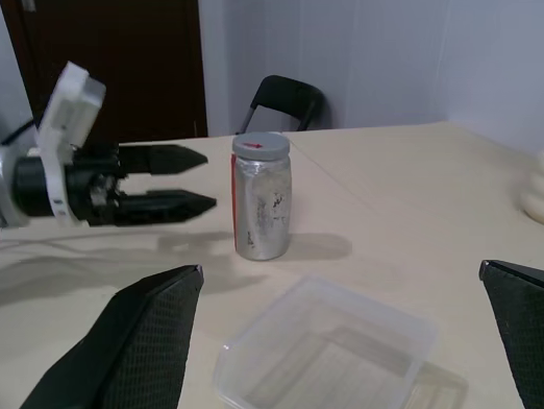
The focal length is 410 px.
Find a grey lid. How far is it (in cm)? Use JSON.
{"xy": [250, 145], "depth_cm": 35.1}
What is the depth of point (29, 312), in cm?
32.1
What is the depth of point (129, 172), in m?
0.35
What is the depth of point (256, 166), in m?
0.35
